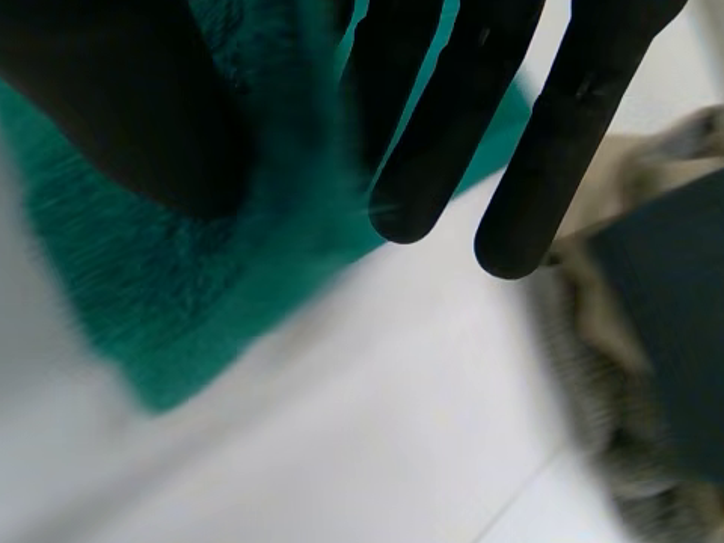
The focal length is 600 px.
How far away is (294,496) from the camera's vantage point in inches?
8.30

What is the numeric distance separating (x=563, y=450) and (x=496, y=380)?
0.201 feet

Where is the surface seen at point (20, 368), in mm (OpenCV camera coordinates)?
(-96, 27, 161)

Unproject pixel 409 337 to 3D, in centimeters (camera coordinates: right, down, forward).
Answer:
(2.0, 2.8, 26.1)

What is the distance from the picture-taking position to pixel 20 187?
16.9 cm

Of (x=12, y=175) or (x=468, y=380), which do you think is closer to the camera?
(x=12, y=175)

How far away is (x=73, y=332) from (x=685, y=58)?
59.6 cm

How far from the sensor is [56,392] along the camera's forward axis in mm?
166

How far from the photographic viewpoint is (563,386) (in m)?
0.325

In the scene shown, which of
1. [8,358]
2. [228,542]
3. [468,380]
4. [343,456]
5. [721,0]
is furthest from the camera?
[721,0]

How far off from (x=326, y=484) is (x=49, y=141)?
15.1 cm

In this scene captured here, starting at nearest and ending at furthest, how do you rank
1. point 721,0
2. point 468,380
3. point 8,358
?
point 8,358 < point 468,380 < point 721,0

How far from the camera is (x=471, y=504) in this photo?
26.7 cm

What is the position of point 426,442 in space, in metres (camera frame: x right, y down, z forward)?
(0.027, 0.073, 0.256)

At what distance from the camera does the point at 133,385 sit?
0.180 m

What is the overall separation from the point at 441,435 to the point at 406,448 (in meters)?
0.022

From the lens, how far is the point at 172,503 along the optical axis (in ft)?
0.598

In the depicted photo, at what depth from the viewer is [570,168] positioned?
0.403 ft

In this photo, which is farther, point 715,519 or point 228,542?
point 715,519

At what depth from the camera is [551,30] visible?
39.3 cm

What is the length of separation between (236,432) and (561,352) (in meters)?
0.174

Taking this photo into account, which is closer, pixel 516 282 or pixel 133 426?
pixel 133 426

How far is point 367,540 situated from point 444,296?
4.36 inches
